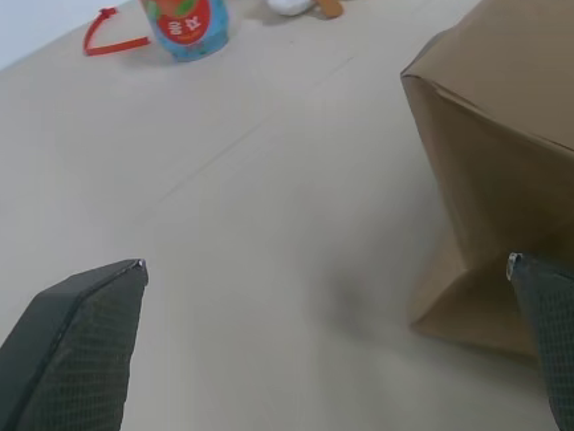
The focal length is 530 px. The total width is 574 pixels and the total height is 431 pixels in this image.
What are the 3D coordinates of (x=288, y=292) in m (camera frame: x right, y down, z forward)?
(0.000, 0.030, 0.204)

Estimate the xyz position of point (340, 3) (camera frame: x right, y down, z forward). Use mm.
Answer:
(42, -168, 424)

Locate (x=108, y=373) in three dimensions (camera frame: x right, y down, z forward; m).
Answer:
(-0.028, 0.024, 0.078)

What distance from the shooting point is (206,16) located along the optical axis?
1.368 feet

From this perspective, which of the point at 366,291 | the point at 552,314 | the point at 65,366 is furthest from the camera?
the point at 366,291

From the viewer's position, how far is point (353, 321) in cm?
18.5

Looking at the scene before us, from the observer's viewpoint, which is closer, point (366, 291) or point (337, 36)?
point (366, 291)

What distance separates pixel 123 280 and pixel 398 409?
10.2 cm

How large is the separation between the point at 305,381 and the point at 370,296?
4.2 centimetres

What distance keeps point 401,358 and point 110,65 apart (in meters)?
0.409

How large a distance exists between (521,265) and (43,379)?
8.3cm

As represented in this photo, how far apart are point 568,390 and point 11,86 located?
0.553 metres

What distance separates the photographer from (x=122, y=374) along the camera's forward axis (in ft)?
0.282

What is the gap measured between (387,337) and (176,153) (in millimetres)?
195

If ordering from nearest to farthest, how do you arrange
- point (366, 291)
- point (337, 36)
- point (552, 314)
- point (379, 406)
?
point (552, 314) < point (379, 406) < point (366, 291) < point (337, 36)

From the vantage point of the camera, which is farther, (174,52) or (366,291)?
(174,52)

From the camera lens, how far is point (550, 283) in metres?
0.087

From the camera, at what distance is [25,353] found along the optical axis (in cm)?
6.2

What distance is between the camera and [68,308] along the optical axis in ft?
0.228

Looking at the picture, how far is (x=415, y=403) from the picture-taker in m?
0.153

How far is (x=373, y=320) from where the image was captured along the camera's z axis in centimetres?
18.3

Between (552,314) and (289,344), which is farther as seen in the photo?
(289,344)

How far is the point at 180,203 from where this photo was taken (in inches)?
10.84
